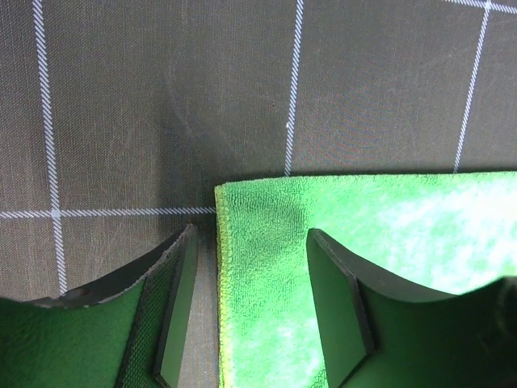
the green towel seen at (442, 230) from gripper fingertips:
11.6 cm
